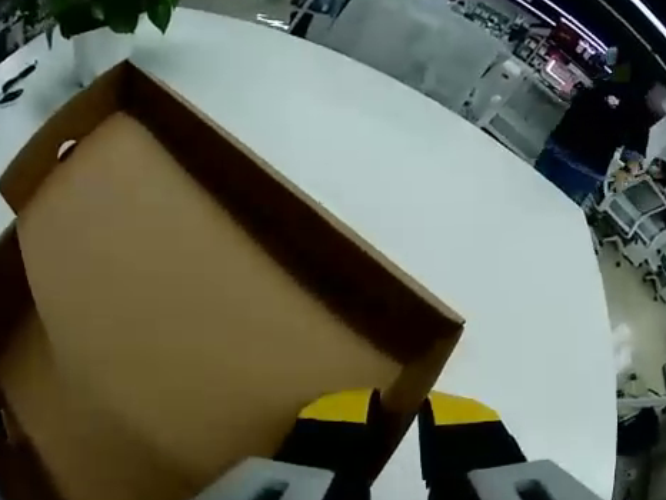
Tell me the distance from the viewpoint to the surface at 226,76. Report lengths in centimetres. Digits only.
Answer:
49.1
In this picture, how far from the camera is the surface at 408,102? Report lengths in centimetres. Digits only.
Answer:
62.1
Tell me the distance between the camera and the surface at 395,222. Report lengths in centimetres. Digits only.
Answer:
37.9
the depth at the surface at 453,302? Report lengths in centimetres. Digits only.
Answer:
32.9
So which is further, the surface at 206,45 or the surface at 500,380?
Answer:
surface at 206,45
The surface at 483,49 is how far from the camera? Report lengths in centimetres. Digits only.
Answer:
63.0
